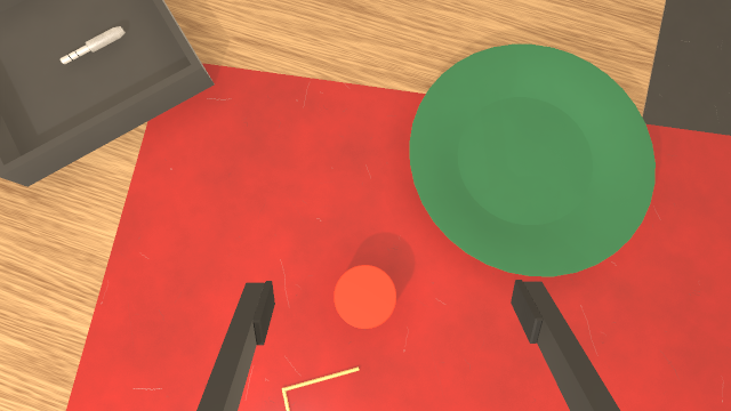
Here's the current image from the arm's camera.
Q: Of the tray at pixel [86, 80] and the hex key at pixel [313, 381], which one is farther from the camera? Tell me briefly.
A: The tray.
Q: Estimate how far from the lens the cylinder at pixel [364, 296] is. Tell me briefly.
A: Roughly 35.4 centimeters from the viewpoint.
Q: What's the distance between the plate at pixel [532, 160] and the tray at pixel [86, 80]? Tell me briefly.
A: About 44.7 centimeters, straight-line.
